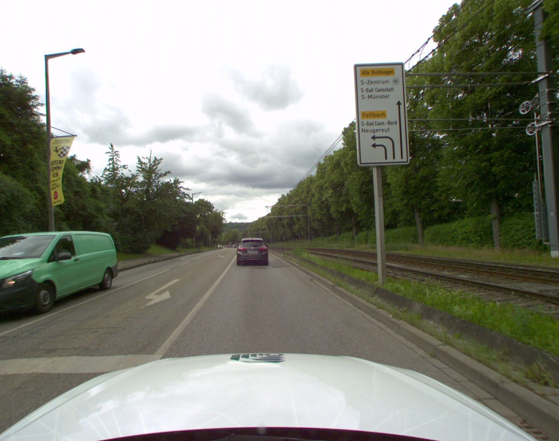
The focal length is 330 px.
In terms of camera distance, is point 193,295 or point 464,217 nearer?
point 193,295

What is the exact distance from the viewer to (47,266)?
23.0ft

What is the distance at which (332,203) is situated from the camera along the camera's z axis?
43.9 meters

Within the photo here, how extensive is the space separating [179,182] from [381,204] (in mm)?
20399

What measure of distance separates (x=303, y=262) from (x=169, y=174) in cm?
2138

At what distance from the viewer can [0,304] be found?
21.2 feet

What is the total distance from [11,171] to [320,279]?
18986mm

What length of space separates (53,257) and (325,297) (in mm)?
6642

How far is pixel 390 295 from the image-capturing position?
680 centimetres

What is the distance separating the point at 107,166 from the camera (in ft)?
101

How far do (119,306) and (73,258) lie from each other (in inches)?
86.6

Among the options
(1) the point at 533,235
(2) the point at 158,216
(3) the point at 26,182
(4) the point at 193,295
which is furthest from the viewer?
(2) the point at 158,216

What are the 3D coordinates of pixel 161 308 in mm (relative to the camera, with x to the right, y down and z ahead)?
(-2522, 1854, 6637)

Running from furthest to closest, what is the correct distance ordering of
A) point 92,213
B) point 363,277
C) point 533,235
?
1. point 92,213
2. point 533,235
3. point 363,277

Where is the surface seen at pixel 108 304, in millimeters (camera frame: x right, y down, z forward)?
(-4087, 1976, 7330)

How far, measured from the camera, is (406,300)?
6115 mm

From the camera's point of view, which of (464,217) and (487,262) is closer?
(487,262)

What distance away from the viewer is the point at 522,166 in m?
18.0

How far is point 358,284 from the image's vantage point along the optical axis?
833 cm

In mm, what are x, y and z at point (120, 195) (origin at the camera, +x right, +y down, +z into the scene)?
(-16287, -2509, 31773)

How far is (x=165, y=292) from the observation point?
28.0 feet

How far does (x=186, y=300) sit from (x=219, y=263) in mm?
12063

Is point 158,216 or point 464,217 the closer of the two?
point 464,217
